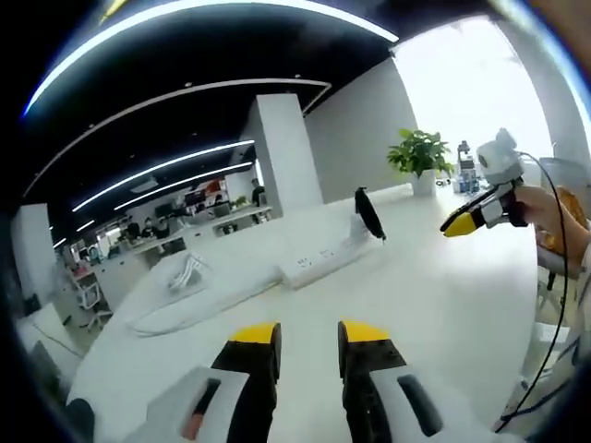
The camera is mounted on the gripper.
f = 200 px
Operator: which one is more distant the point at [440, 120] or the point at [379, 298]
Robot: the point at [440, 120]
Operator: Estimate how far from the lens the point at [374, 161] is. Round it.
Robot: 9 feet
Operator: How far off is the point at [275, 138] from whoever took this picture? Round it.
Robot: 9 feet
Operator: the point at [472, 239] further than 1.9 feet from cam
Robot: nope
Operator: Tell me if the point at [387, 145] is beyond 4 feet from the camera.
Robot: yep
